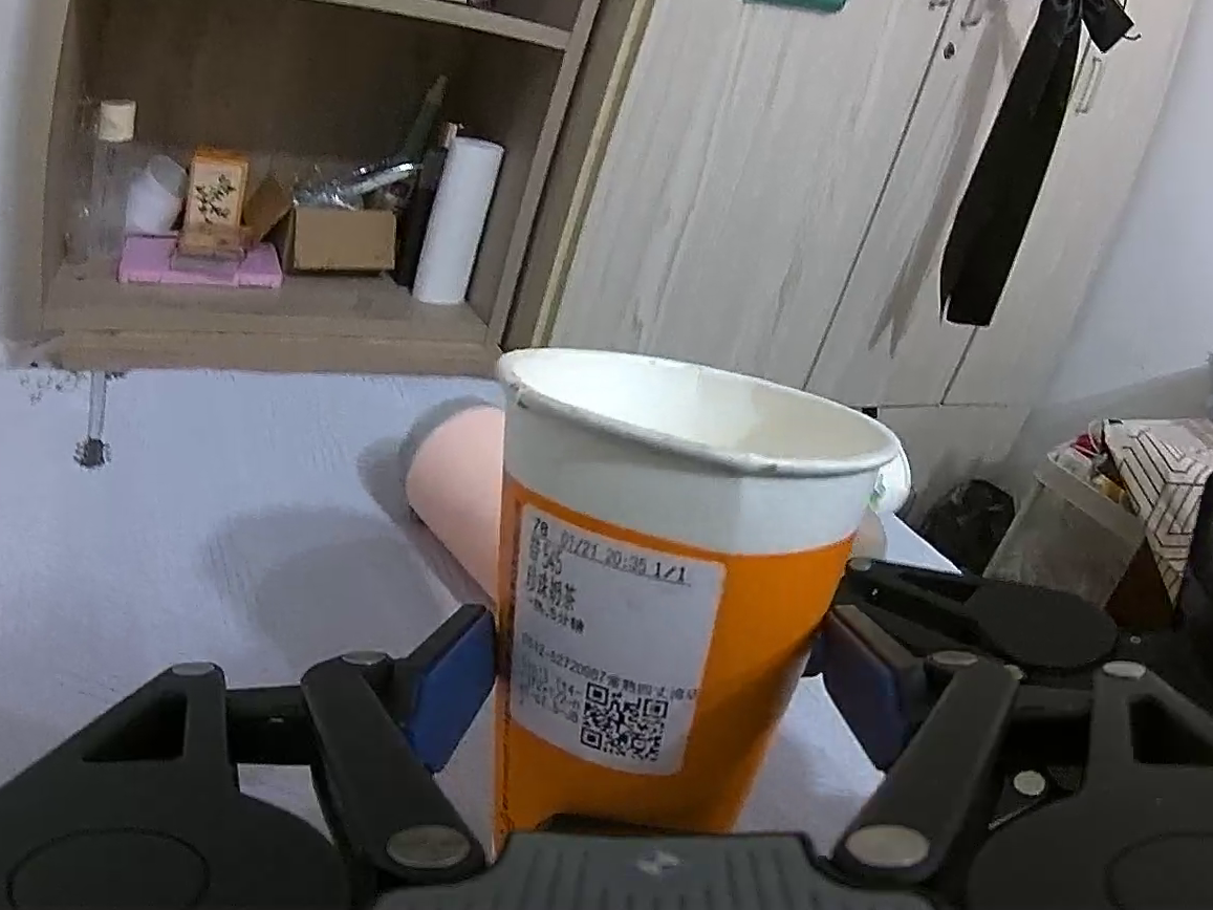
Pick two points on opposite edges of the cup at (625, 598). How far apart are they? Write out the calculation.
True size ≈ 5.6 cm
Endpoints: (500, 597), (830, 600)
Size in pixels = sqrt((830 - 500)^2 + (600 - 597)^2) = 330 px
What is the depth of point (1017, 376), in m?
1.345
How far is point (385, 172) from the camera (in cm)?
84.0
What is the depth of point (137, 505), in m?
0.284
